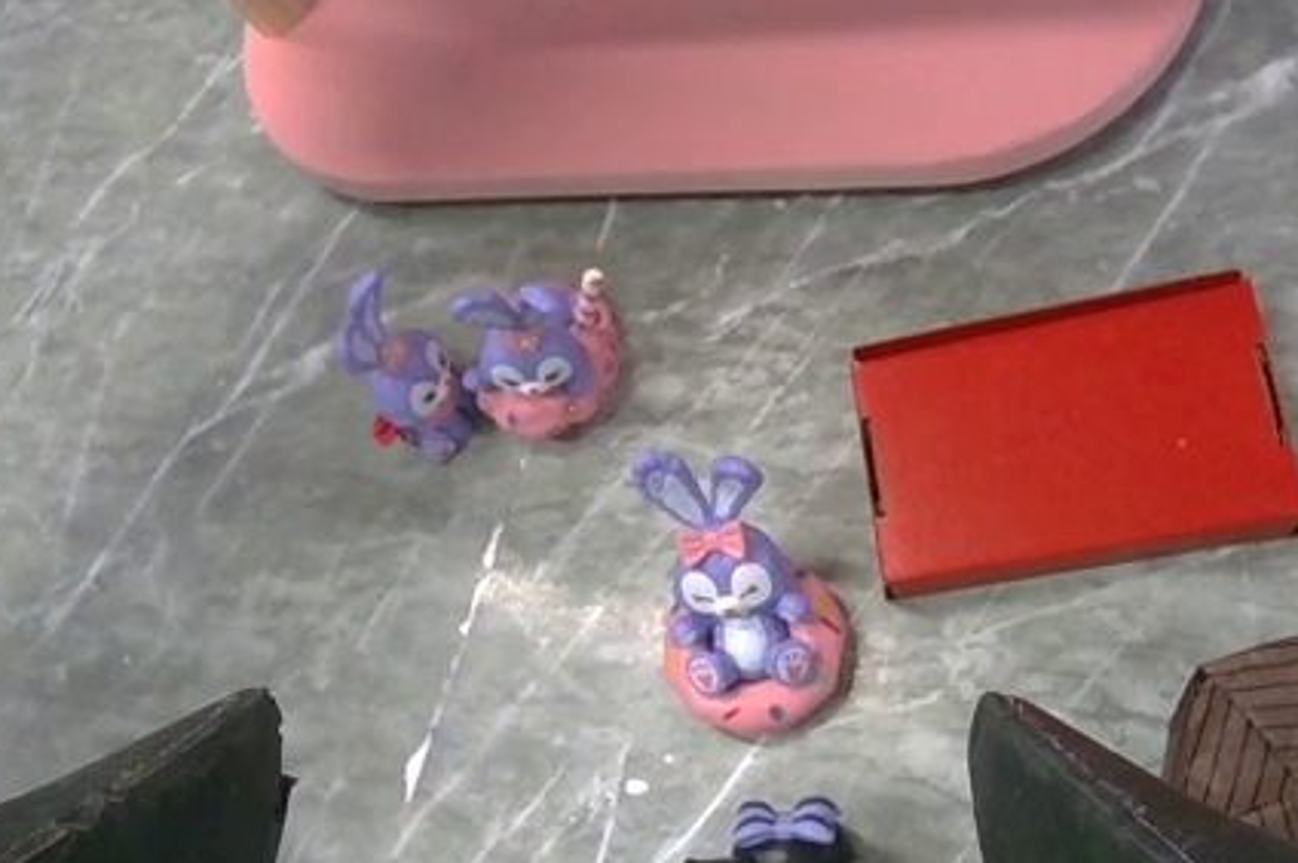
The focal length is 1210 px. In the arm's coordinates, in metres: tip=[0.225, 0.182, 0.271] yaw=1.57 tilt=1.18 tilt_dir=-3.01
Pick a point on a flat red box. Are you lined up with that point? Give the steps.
Flat red box: pixel (1072, 429)
Going straight down, the gripper lands at: (923, 851)
Error right in the picture ≈ 0.059 m
Error up in the picture ≈ 0.127 m
Picture right, in the arm's axes = (cos(yaw), sin(yaw)) = (cos(1.57), sin(1.57)) = (0.001, 1.000)
Picture up, in the arm's axes = (-sin(yaw), cos(yaw)) = (-1.000, 0.001)
Move = error right * picture right + error up * picture up = 0.059 * (0.001, 1.000) + 0.127 * (-1.000, 0.001) = (-0.127, 0.059) m
New position = tip + move = (0.225, 0.182) + (-0.127, 0.059) = (0.098, 0.241) m
Distance to move = sqrt((-0.127)^2 + 0.059^2) = 0.140 m
Lined up (within 0.02 m)? 0.140 >= 0.02, so no
